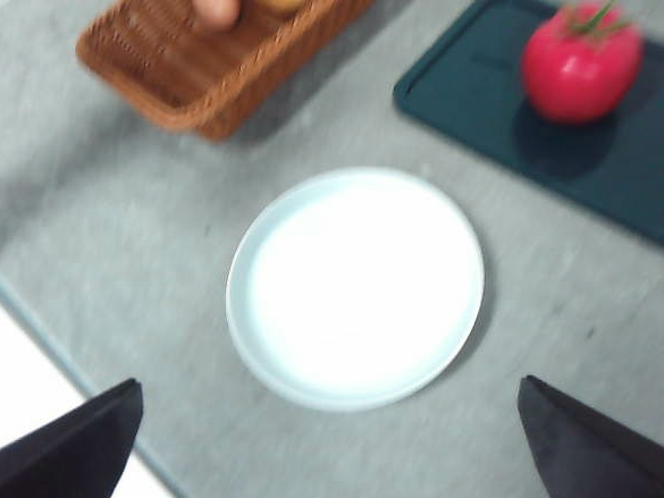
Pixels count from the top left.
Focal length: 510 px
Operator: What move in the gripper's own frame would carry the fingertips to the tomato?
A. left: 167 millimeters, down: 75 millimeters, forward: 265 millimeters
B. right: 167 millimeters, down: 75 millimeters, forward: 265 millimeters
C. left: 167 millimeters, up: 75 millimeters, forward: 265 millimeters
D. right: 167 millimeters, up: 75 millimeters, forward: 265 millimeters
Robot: D
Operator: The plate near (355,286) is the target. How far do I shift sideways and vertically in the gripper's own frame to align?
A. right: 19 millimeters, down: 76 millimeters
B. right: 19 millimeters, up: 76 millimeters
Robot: A
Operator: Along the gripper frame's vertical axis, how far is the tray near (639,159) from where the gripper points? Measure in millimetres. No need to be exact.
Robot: Up: 13 millimeters
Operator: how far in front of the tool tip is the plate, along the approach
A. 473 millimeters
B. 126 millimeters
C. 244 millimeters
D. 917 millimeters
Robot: C
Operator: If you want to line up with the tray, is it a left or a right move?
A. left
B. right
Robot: B
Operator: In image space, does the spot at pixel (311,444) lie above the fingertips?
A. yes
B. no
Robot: B
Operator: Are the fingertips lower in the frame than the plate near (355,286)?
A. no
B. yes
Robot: B
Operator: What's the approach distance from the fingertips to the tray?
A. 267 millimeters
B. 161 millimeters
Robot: A
